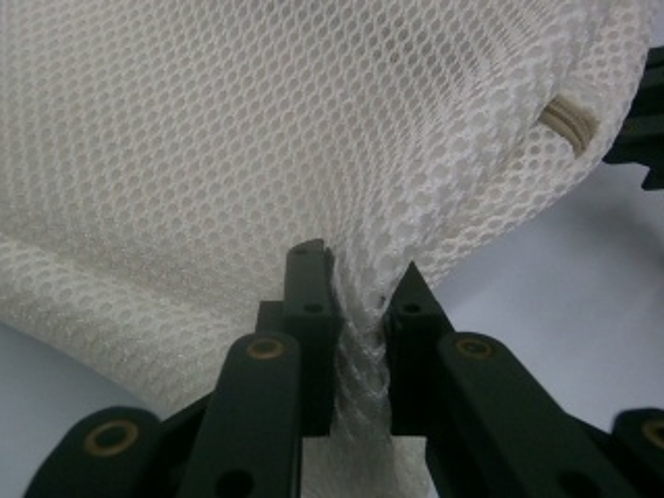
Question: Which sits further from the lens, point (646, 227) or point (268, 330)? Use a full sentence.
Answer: From the camera's viewpoint, the farther of point (268, 330) and point (646, 227) is point (646, 227).

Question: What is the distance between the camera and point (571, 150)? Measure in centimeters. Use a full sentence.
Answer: Looking through the camera, point (571, 150) is about 11.2 centimetres away.

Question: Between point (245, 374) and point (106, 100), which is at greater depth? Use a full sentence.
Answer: Of point (245, 374) and point (106, 100), the more distant from the viewpoint is point (106, 100).

